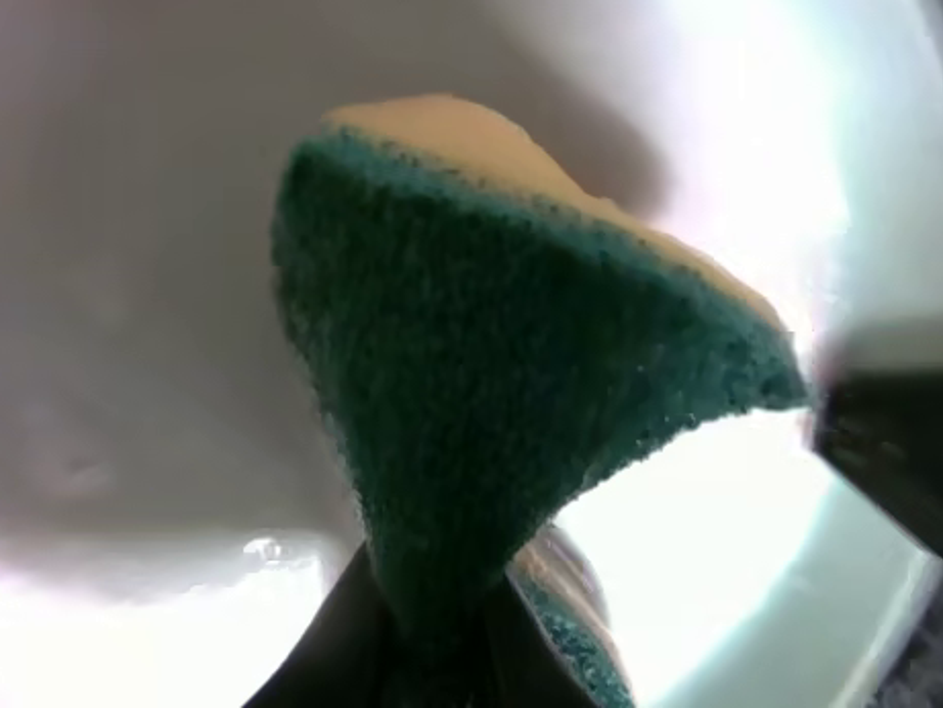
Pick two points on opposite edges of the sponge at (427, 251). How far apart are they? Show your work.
Actual size ≈ 5.8 cm
Endpoints: (330, 116), (595, 485)
Apparent size = sqrt((595 - 330)^2 + (485 - 116)^2) = 454 px
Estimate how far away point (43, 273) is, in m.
0.09
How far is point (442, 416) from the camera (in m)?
0.07
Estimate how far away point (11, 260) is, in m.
0.09
